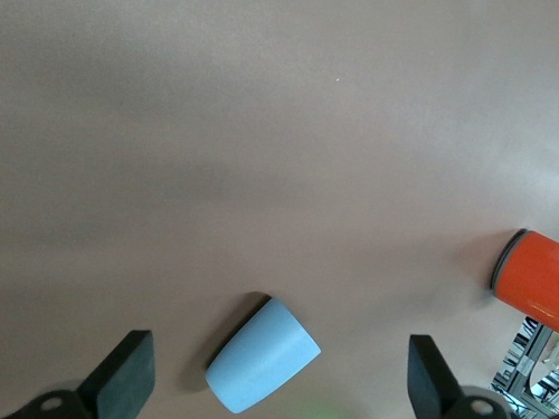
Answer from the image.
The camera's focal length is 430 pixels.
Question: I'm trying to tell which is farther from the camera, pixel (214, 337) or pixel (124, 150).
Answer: pixel (214, 337)

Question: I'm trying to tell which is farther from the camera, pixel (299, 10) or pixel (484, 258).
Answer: pixel (484, 258)

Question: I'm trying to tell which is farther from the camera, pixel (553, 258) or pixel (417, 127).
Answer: pixel (553, 258)

